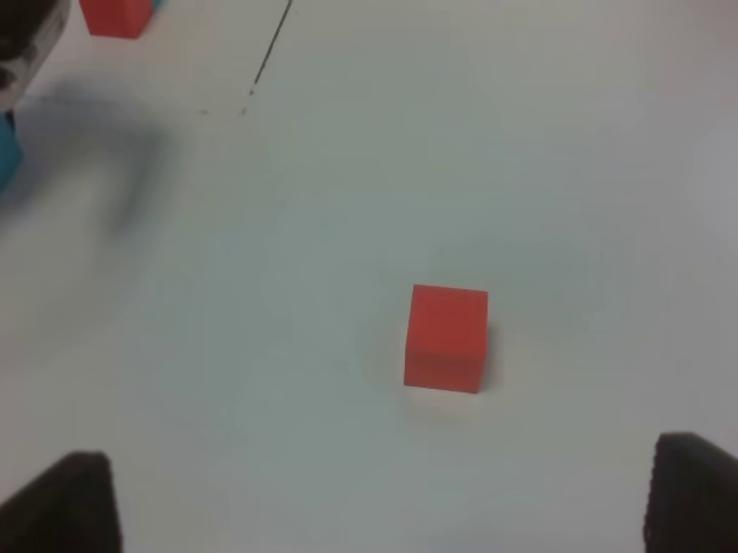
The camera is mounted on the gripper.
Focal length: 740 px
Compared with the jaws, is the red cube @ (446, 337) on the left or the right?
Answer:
Compared with the jaws, the red cube @ (446, 337) is off to the right.
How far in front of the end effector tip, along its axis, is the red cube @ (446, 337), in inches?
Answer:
Only counting the approach direction, the red cube @ (446, 337) is forward of the fingertip plane by 9.2 in.
